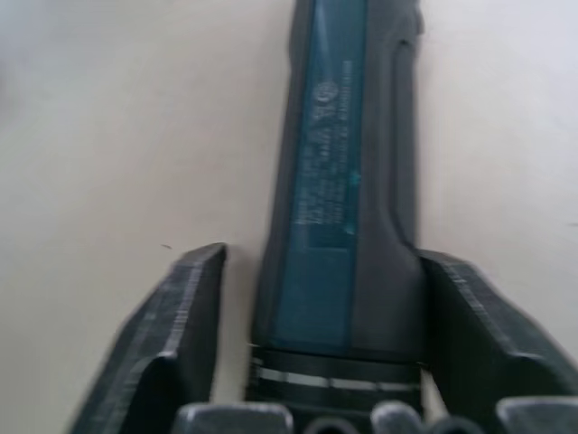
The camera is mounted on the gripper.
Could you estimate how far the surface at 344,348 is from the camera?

7 centimetres

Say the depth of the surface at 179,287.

7 centimetres

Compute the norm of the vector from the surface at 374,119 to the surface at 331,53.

2 centimetres

